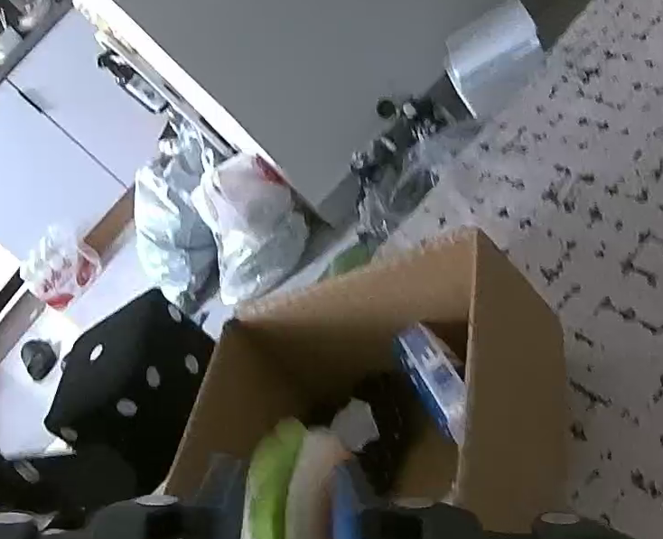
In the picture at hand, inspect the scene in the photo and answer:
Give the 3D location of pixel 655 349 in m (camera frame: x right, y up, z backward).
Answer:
(0.147, -0.034, -0.280)

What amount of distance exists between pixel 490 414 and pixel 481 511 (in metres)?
0.035

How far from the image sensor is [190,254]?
1.557 m

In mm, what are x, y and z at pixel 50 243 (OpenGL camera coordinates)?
(-994, 102, -2252)

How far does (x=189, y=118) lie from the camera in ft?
5.014

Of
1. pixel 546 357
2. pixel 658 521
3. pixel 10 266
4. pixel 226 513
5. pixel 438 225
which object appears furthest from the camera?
pixel 10 266

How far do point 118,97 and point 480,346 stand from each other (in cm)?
229.9

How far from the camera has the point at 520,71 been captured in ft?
3.945

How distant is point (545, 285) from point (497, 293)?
0.359 ft

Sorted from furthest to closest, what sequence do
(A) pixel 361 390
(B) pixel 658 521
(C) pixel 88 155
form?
(C) pixel 88 155 → (A) pixel 361 390 → (B) pixel 658 521

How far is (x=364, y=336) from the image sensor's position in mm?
330

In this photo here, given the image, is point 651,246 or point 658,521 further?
point 651,246

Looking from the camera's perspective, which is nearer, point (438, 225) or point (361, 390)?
point (361, 390)

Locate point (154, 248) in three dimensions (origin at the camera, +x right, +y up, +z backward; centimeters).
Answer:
(-41.9, 5.2, -157.3)

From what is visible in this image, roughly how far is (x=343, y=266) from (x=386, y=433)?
99.7 cm

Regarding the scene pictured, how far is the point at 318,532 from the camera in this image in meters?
0.122

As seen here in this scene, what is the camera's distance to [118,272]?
2126 mm

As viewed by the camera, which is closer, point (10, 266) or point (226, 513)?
point (226, 513)

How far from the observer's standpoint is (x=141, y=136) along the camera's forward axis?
2.364m

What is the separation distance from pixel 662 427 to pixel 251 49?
115.9cm

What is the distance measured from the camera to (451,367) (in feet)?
0.915

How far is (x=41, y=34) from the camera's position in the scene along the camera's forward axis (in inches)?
82.76

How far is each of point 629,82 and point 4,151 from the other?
7.439ft
